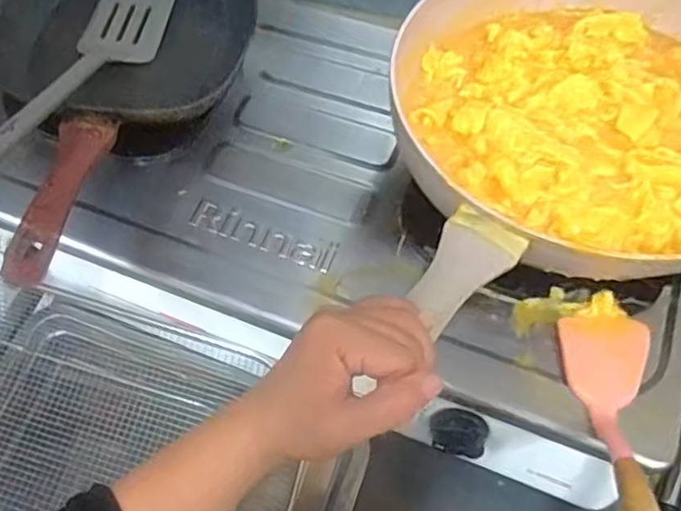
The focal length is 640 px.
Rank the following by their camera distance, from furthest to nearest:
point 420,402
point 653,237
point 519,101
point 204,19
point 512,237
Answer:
point 204,19
point 519,101
point 653,237
point 512,237
point 420,402

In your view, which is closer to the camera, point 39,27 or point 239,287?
point 239,287

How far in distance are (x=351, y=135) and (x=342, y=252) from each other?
137 millimetres

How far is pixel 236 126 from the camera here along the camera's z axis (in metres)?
0.618

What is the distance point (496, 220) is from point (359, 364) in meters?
0.177

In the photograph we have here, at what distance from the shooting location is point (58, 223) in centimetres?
44.8

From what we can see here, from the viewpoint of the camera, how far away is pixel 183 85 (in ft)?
2.054

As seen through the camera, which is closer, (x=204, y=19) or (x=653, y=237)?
(x=653, y=237)

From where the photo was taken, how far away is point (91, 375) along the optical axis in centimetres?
56.2

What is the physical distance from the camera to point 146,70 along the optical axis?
0.622m

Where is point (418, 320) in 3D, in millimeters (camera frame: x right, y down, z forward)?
(42, 38, 374)

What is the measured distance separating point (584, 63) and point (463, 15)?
0.344 ft

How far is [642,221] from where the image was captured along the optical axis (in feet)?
1.671

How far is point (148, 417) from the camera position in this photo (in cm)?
56.6

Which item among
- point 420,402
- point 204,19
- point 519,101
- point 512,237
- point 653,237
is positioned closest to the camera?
point 420,402

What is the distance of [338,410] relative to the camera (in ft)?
1.053

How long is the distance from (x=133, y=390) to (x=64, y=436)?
78mm

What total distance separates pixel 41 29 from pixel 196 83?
16.8cm

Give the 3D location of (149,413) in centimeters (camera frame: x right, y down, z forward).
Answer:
(-17.9, 14.8, 56.7)

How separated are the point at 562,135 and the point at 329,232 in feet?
0.628

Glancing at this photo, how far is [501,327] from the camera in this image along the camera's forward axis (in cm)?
54.3

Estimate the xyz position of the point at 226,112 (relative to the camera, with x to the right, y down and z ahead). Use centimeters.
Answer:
(-11.2, -13.7, 62.2)
